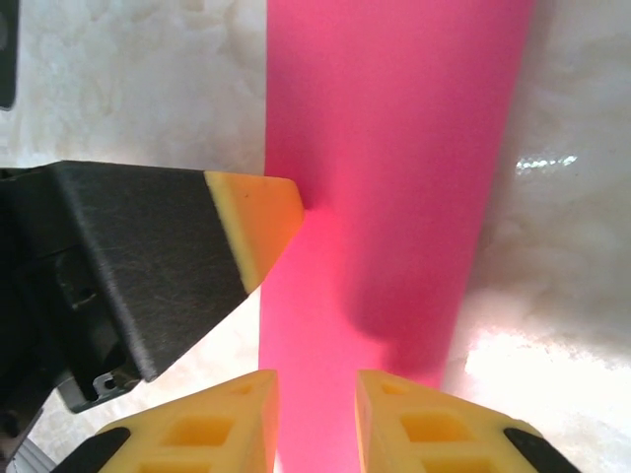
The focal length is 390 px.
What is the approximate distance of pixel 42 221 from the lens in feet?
0.272

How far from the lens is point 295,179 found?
0.452 feet

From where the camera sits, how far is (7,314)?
0.258ft

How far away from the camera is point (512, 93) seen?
0.310 feet

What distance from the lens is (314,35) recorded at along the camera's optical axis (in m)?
0.121

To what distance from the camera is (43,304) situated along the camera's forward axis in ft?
0.281

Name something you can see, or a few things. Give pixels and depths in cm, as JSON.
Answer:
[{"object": "paper", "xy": [394, 149], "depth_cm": 11.3}]

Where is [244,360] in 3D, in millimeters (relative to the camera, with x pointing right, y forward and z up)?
(-34, 183, -56)

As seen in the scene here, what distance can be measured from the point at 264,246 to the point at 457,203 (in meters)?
0.055

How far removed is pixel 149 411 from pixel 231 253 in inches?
1.57

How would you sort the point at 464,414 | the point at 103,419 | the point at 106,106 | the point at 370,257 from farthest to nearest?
1. the point at 103,419
2. the point at 106,106
3. the point at 370,257
4. the point at 464,414

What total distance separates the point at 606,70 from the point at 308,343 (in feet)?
0.398

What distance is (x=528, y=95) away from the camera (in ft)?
0.304

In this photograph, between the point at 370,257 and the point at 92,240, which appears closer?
the point at 92,240

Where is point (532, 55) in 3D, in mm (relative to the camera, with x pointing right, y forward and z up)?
(51, 91, 44)

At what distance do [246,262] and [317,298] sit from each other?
0.162 feet

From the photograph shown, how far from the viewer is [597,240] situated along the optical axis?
91 millimetres

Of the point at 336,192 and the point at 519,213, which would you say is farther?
the point at 336,192
